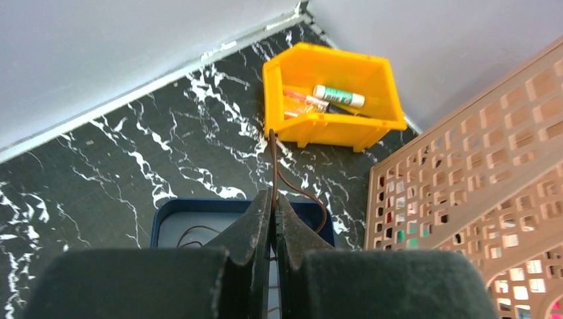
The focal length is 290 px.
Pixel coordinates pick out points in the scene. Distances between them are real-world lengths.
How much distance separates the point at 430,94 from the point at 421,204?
0.862 feet

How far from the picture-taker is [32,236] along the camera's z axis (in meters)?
0.283

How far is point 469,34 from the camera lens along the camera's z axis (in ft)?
1.323

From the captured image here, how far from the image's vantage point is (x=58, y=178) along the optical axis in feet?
1.019

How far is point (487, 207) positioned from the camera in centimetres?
22.2

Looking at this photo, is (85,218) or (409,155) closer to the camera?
(85,218)

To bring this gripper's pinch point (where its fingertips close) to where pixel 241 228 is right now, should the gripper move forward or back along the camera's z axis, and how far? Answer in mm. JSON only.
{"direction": "back", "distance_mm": 57}

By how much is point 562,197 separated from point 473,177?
0.082m

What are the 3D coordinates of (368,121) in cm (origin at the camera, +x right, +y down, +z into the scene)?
(11.6, -5.2, 36.2)

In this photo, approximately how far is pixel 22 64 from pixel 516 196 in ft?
1.648

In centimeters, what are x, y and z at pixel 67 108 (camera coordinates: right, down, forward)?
(-24.5, -6.3, 33.3)

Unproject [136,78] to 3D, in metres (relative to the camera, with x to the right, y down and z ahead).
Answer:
(-0.184, -0.110, 0.376)

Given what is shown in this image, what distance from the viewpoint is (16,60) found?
265mm

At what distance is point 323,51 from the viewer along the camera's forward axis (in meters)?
0.396

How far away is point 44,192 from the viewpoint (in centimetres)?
30.1

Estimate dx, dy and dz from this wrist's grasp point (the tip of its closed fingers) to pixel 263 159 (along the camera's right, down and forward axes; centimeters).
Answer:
(-1.5, -2.2, 24.0)

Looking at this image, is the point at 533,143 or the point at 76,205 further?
the point at 76,205

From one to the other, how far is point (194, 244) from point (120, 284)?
307 mm

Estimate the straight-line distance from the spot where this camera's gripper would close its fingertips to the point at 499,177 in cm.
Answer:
19.3

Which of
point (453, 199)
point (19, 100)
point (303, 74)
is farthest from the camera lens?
point (303, 74)

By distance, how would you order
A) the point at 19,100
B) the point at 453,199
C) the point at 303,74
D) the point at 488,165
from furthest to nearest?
the point at 303,74 → the point at 19,100 → the point at 453,199 → the point at 488,165

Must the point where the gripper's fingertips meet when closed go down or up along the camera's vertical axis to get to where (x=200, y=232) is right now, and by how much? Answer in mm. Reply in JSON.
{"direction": "down", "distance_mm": 62}

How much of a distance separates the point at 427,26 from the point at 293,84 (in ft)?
0.739

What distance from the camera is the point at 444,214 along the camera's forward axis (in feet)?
0.868

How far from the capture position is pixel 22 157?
1.015 ft

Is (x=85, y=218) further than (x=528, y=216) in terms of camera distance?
Yes

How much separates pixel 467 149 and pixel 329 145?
192 millimetres
